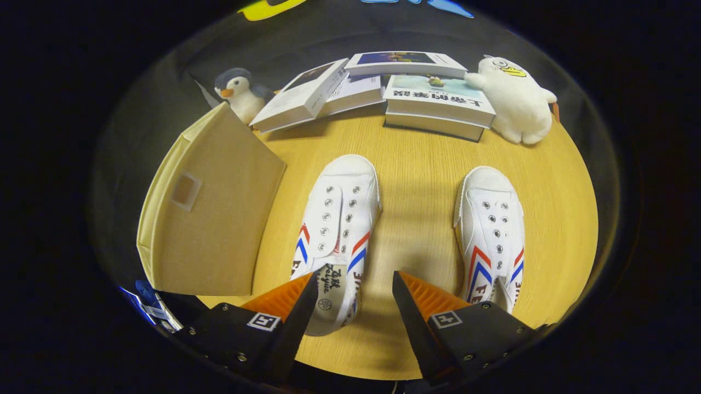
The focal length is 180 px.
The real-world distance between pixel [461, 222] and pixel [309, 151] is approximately 27.0 cm.
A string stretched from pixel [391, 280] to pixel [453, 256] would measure 8.2 cm.
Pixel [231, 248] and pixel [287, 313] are 16.9 cm apart.
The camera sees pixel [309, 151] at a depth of 30.0 cm.
